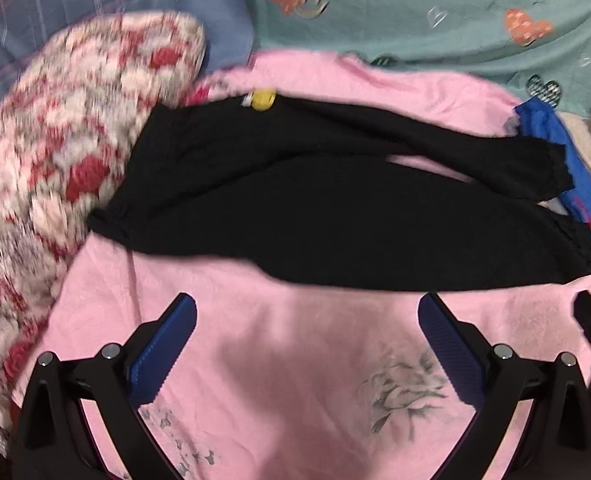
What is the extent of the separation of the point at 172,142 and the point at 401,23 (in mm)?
556

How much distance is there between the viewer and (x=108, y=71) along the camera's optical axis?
0.32 metres

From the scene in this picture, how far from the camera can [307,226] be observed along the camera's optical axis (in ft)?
0.97

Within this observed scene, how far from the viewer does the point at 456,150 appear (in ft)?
1.17

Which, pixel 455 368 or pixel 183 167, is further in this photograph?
pixel 183 167

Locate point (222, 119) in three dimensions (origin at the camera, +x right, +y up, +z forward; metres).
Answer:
(-0.121, 0.195, 0.401)

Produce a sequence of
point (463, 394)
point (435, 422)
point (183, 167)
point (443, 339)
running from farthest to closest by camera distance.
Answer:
point (183, 167)
point (435, 422)
point (443, 339)
point (463, 394)

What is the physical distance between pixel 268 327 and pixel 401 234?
175mm

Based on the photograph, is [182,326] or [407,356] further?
[407,356]

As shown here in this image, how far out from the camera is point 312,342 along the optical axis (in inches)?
9.05

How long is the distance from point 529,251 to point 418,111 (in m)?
0.33

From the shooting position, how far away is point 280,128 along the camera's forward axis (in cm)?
38.7

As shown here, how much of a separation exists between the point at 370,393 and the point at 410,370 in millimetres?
41

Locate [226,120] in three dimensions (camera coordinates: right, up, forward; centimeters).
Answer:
(-11.4, 19.1, 39.8)

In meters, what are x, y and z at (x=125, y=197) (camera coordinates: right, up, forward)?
(-0.234, 0.053, 0.317)

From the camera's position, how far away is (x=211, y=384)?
7.98 inches

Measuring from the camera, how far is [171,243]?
278mm

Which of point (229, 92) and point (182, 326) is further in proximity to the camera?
point (229, 92)

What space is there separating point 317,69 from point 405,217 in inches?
16.17

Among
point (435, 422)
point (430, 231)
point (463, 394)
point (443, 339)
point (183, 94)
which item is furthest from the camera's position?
point (183, 94)

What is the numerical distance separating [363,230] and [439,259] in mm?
93

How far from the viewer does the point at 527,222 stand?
293mm

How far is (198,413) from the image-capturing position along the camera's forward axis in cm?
18.4
